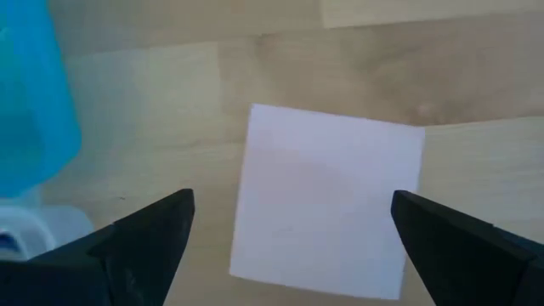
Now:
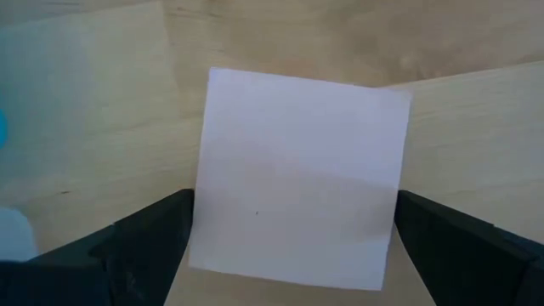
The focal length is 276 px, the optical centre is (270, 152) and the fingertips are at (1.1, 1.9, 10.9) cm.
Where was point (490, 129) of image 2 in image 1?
[494, 171]
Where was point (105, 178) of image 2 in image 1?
[158, 188]
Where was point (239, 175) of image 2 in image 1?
[274, 195]
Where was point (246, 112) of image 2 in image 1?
[282, 142]
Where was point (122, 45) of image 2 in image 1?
[179, 77]
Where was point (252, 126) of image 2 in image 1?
[287, 154]
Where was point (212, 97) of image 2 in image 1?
[254, 127]
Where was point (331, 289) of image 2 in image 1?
[347, 298]
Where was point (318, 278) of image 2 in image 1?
[337, 288]
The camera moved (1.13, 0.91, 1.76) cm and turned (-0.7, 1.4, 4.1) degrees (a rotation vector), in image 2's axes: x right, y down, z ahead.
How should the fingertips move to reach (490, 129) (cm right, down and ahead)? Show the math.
Match in image 1: (494, 171)
Lens distortion: small
Without the rotation = (494, 171) rotated by (0.7, -1.4, -4.1) degrees = (484, 152)
Disparity in y = 152 - 129 = 23 px
Pixels from centre = 152 - 152 = 0 px
Depth = (focal length · move down - pixels from centre · move ahead) / disparity = (276 · 0.91 - 0 · 1.76) / 23 = (251.16 - 0) / 23 = 251.16 / 23 = 10.9 cm
Right of the camera = (x - centre x) · depth / focal length = (490 - 270) · 10.9 / 276 = 8.7 cm
Down from the camera = (y - centre y) · depth / focal length = (129 - 152) · 10.9 / 276 = -0.9 cm
Offset = (right, down, depth) - fingertips = (8.7, -0.9, 10.9) - (1.1, 1.9, 10.9) = (7.6, -2.8, 0.0) cm
Would closing now pinch that exact spot? no
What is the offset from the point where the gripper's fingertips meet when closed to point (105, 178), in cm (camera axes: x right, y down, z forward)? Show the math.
Match in image 1: (158, 188)
Lens distortion: small
Without the rotation = (158, 188) rotated by (0.7, -1.4, -4.1) degrees = (153, 193)
Disparity in x = 153 - 105 = 48 px
Pixels from centre = 153 - 270 = -117 px
Depth = (focal length · move right - pixels from centre · move ahead) / disparity = (276 · 1.13 - (-117) · 1.76) / 48 = (311.88 - (-205.92)) / 48 = 517.8 / 48 = 10.8 cm
Right of the camera = (x - centre x) · depth / focal length = (105 - 270) · 10.8 / 276 = -6.5 cm
Down from the camera = (y - centre y) · depth / focal length = (178 - 152) · 10.8 / 276 = 1.0 cm
Offset = (right, down, depth) - fingertips = (-6.5, 1.0, 10.8) - (1.1, 1.9, 10.9) = (-7.6, -0.9, -0.1) cm
Would closing now pinch that exact spot? no
